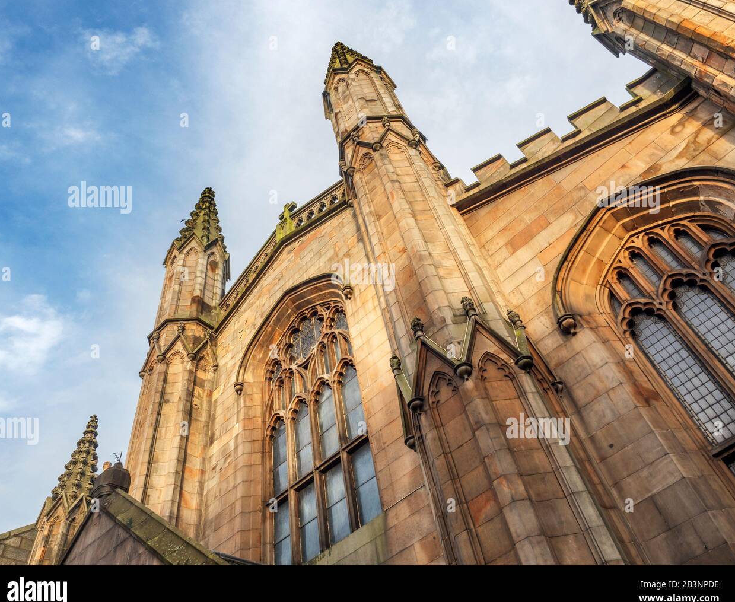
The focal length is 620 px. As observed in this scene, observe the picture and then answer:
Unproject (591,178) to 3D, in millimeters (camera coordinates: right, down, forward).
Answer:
(3536, -1928, 9821)

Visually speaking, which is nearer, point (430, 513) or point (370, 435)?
point (430, 513)

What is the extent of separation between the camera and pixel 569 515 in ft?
17.6

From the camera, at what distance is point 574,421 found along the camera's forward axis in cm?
695

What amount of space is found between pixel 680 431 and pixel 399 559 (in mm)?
3514

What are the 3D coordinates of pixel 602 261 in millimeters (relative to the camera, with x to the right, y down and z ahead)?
(3356, -568, 8894)

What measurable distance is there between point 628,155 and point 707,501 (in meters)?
5.72

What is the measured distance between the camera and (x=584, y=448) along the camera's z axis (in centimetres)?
668

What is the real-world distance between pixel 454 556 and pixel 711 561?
2187 millimetres

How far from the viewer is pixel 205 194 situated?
73.8 ft

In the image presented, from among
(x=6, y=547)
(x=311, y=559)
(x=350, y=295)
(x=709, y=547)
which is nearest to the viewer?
(x=709, y=547)

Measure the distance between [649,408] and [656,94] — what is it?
6.29 m

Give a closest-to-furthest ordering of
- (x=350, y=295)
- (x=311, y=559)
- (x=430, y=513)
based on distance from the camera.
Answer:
(x=430, y=513) < (x=311, y=559) < (x=350, y=295)

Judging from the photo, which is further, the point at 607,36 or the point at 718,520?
the point at 607,36

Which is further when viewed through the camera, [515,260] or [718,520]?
[515,260]

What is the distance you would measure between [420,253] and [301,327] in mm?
5382

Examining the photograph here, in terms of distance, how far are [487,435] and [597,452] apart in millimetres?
1526

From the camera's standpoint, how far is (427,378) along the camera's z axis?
6.94 meters

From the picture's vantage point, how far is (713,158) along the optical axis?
336 inches

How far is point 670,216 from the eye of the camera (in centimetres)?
885

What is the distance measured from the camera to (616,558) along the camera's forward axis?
16.4 ft

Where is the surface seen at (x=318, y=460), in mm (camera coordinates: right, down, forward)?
(-828, 2676, 10393)

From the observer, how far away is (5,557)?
16.3m
